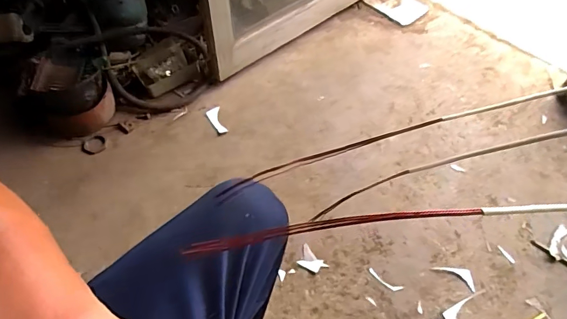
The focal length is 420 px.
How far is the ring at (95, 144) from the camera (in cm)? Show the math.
Edge pixels: (82, 150), (106, 140)
True size ≈ 7.1 cm
Size in the image = √((106 − 82)² + (150 − 140)²) = 26 px
Distance = focal length × true size / size in the image = 420 × 7.1 / 26 = 114.7 cm
